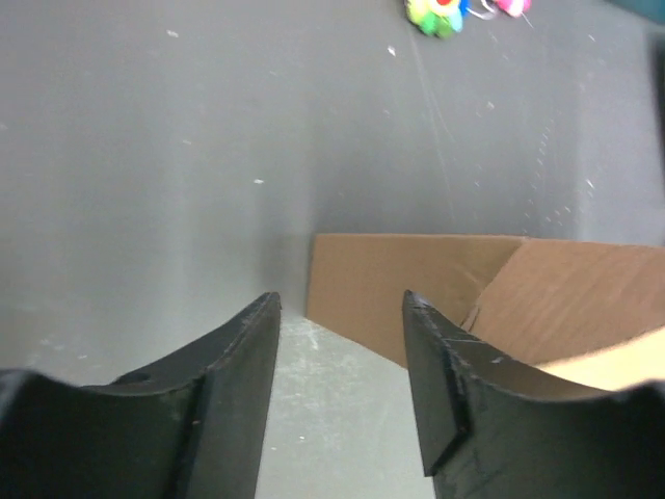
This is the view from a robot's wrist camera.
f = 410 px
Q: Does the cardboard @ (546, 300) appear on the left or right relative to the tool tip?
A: right
